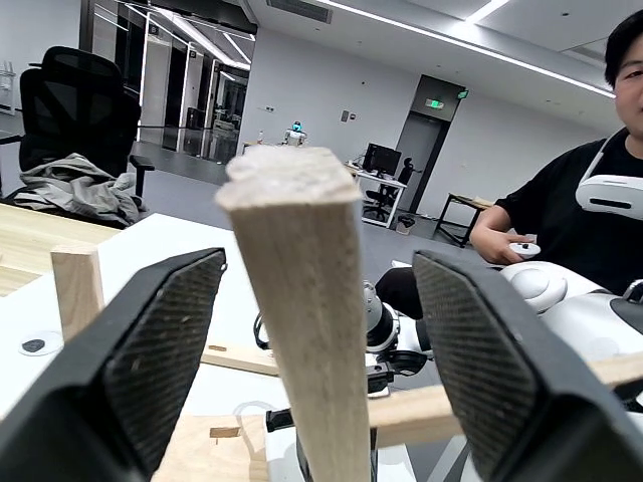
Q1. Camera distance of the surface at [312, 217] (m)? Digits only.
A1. 0.069

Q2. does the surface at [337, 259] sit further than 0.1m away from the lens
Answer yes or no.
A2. no

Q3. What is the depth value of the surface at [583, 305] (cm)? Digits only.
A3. 26.1

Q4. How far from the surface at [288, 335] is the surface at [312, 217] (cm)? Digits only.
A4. 3.3

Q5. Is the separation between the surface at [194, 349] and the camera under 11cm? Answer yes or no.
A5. yes

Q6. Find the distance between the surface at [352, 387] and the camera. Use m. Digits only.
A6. 0.099

